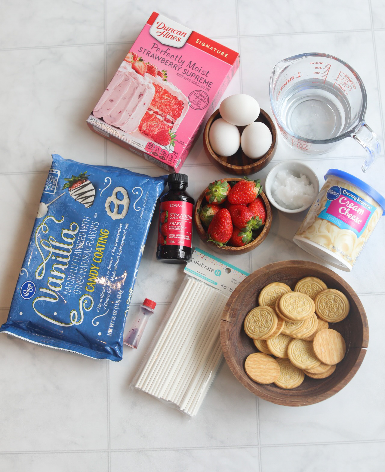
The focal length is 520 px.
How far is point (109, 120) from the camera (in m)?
0.668
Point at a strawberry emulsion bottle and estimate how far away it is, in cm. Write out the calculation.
Pixel: (175, 222)
Opposite edges: (172, 263), (178, 173)
Span in pixels = √((178 - 172)² + (263 - 173)²) = 90 px
Physical span ≈ 11.2 cm
Depth = focal length · physical span / span in pixels = 520 · 11.2 / 90 = 64.7 cm
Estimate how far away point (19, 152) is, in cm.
71.8
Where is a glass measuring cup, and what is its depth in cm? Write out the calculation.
Pixel: (320, 104)
Opposite edges: (277, 62), (375, 157)
Span in pixels = √((375 - 277)² + (157 - 62)²) = 136 px
Physical span ≈ 17.2 cm
Depth = focal length · physical span / span in pixels = 520 · 17.2 / 136 = 65.8 cm
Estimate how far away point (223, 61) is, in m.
0.668
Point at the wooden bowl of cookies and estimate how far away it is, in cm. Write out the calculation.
Pixel: (247, 347)
Opposite edges: (227, 301), (359, 365)
Span in pixels = √((359 - 227)² + (365 - 301)²) = 147 px
Physical span ≈ 17.0 cm
Depth = focal length · physical span / span in pixels = 520 · 17.0 / 147 = 60.1 cm
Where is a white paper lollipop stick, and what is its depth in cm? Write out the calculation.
Pixel: (180, 338)
Opposite edges: (154, 394), (206, 285)
Span in pixels = √((206 - 154)² + (394 - 285)²) = 121 px
Physical span ≈ 15.3 cm
Depth = focal length · physical span / span in pixels = 520 · 15.3 / 121 = 65.8 cm
